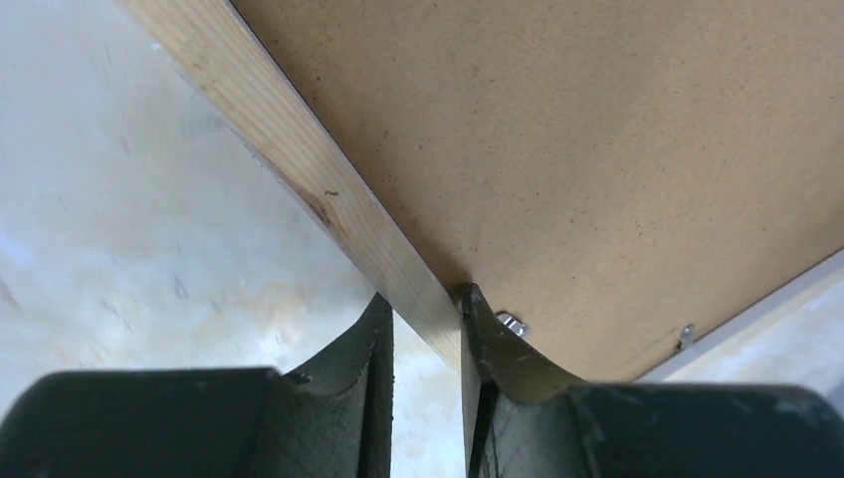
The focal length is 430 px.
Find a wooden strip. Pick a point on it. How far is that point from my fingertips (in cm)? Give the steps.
Where the fingertips would meet: at (429, 295), depth ≈ 14.9 cm
Wooden strip: at (200, 30), depth ≈ 8.7 cm
Forward = object depth - fingertip depth = 8.7 - 14.9 = -6.2 cm
Right of the fingertips ≈ -4.7 cm
Down from the fingertips ≈ -6.2 cm
Total distance = √(forward² + right² + down²) = √((-6.2)² + (-4.7)² + (-6.2)²) = 9.9 cm
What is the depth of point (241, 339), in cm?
14.5
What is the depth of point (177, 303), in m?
0.130
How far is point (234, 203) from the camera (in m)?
0.120
